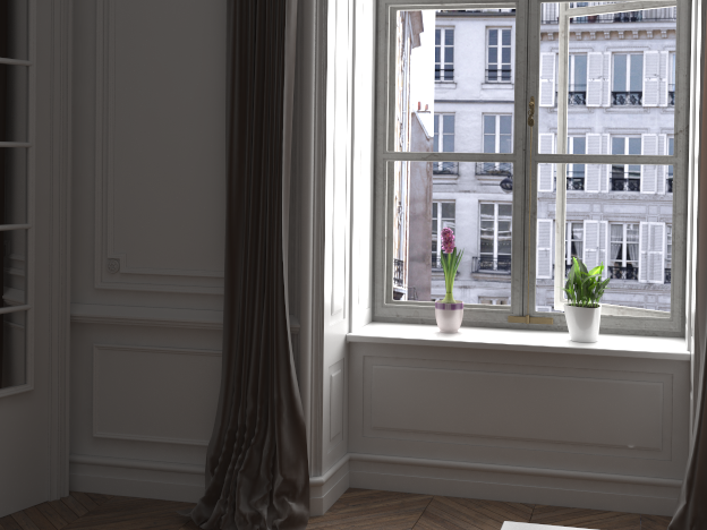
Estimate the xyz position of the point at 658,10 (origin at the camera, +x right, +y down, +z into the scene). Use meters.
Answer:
(2.20, -1.83, 6.98)

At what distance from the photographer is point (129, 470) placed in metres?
4.48

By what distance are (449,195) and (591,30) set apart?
1.62 meters

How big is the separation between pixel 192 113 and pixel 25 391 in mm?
1324

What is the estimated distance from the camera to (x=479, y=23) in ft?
24.1

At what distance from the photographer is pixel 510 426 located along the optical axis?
4.35m

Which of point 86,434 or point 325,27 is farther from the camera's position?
point 86,434

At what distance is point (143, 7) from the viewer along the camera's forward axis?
4293 millimetres

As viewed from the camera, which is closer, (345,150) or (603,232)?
(345,150)

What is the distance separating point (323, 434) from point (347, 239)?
33.1 inches

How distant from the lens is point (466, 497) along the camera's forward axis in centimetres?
443

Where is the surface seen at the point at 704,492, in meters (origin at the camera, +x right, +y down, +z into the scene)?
(1.29, 0.83, 3.67)

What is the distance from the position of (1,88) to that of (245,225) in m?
1.10

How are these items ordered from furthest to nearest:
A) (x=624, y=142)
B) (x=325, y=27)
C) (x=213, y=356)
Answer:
(x=624, y=142)
(x=213, y=356)
(x=325, y=27)

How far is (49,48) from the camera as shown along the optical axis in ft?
13.9

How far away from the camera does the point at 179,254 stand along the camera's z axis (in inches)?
171

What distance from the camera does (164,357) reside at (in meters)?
4.41

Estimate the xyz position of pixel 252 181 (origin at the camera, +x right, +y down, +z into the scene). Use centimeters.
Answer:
(-41, -34, 413)

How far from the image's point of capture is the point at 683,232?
4370mm

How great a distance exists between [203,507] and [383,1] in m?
2.38

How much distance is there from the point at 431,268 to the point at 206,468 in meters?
3.59

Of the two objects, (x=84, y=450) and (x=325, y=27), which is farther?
(x=84, y=450)

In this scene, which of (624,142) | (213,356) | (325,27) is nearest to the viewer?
(325,27)
